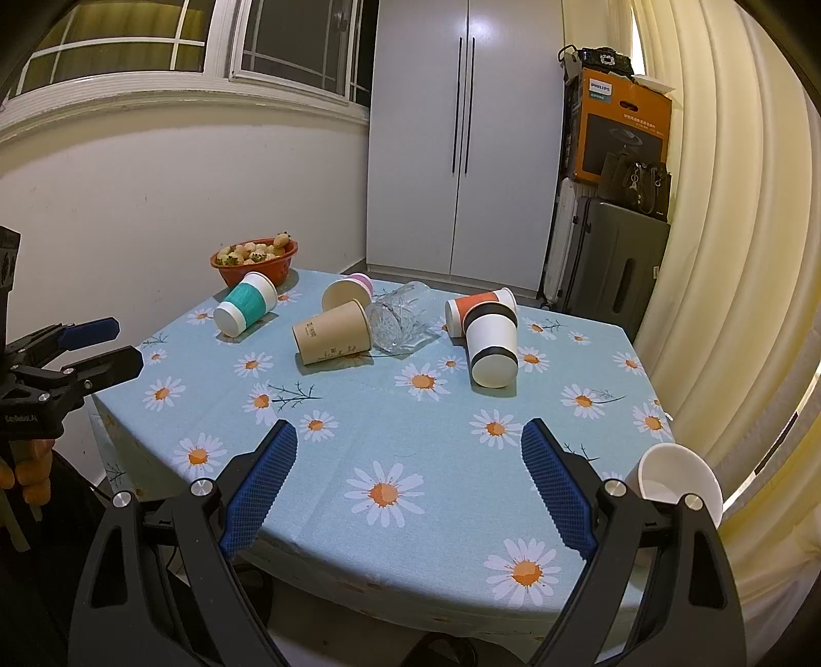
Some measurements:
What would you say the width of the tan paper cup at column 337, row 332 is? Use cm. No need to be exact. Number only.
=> 6
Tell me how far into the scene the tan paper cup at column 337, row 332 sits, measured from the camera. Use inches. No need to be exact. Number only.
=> 14
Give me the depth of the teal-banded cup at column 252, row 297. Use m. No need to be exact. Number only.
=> 0.43
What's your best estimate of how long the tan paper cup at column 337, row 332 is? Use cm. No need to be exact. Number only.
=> 9
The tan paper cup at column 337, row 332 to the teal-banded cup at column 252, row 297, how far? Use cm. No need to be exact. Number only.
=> 17
